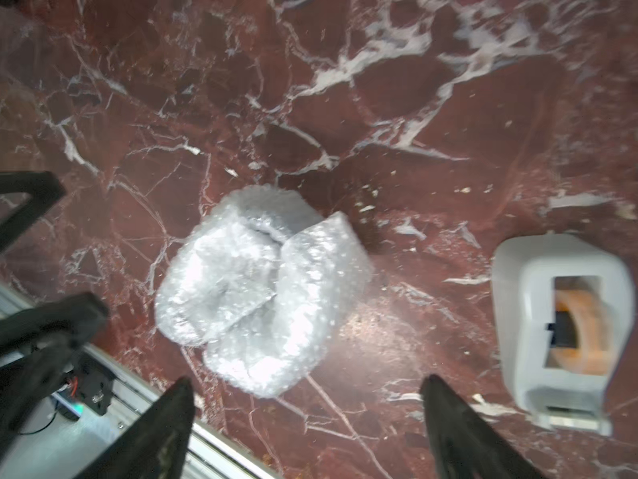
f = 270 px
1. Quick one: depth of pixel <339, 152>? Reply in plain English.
The depth at pixel <339, 152> is 0.241 metres.
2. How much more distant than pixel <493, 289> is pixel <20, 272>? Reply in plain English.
The depth of pixel <20, 272> minus the depth of pixel <493, 289> comes out to 0.194 metres.
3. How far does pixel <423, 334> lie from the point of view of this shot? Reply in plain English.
The distance between the lens and pixel <423, 334> is 0.246 metres.
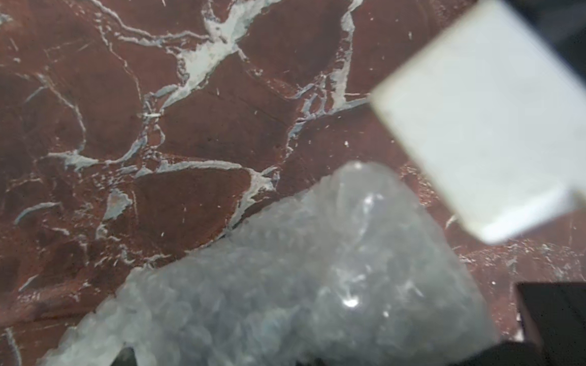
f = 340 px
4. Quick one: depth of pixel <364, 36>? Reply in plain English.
The depth at pixel <364, 36> is 0.220 metres.
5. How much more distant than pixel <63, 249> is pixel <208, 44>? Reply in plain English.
The depth of pixel <208, 44> minus the depth of pixel <63, 249> comes out to 0.036 metres.
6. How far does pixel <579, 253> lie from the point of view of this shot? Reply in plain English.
The distance between the lens and pixel <579, 253> is 0.349 metres.
